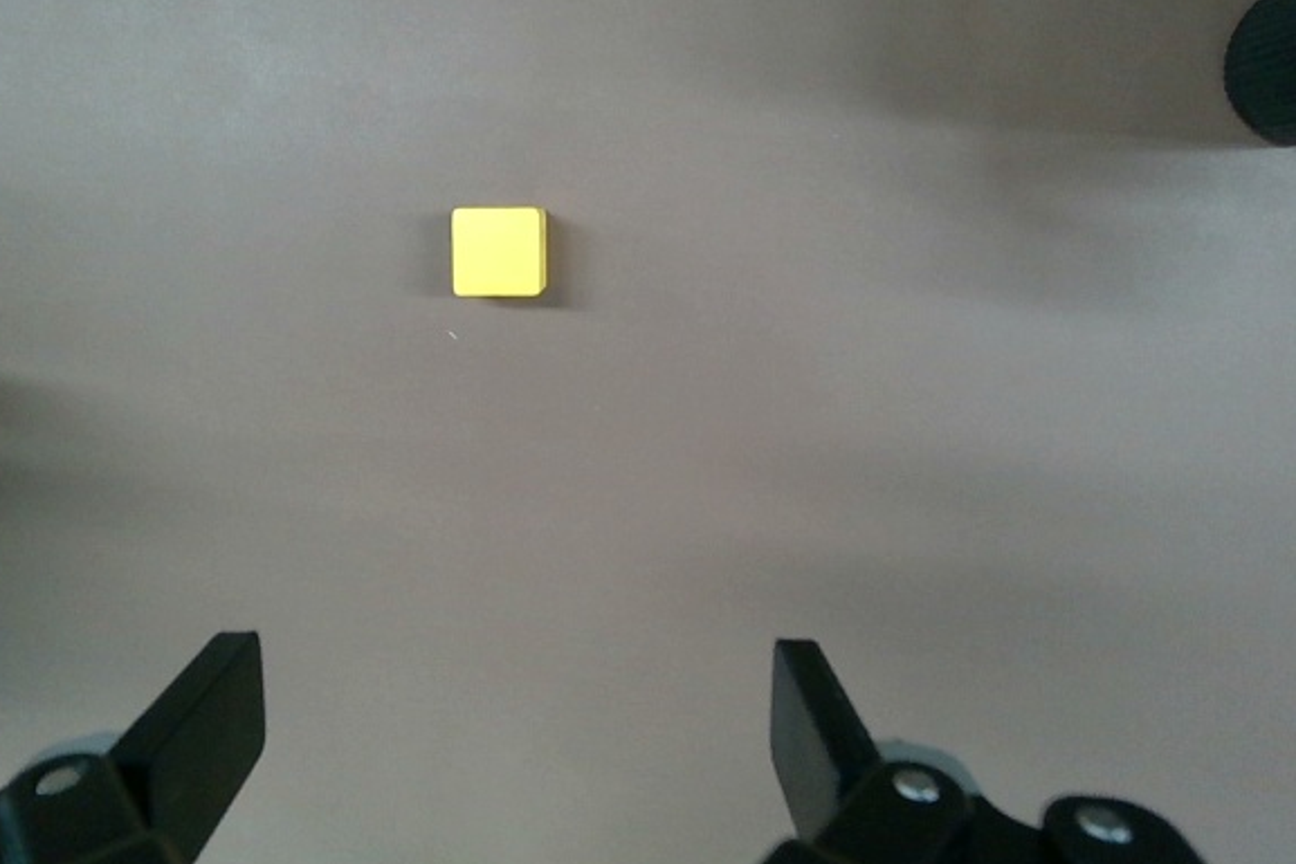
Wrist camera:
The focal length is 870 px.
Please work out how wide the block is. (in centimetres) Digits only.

5.4

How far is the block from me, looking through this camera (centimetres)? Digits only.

48.8

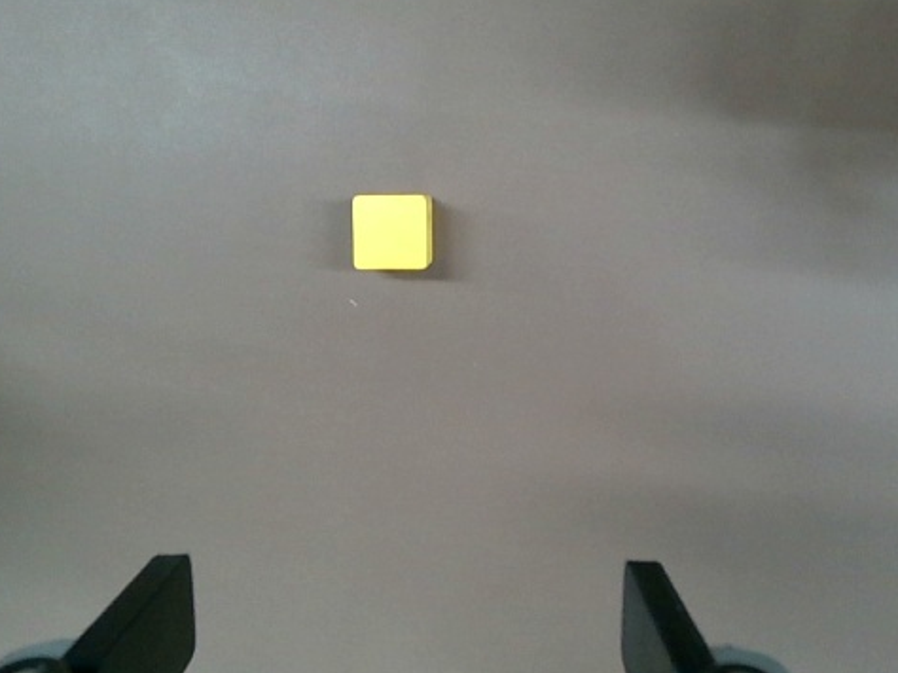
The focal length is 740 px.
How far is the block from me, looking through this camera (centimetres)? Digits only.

48.8

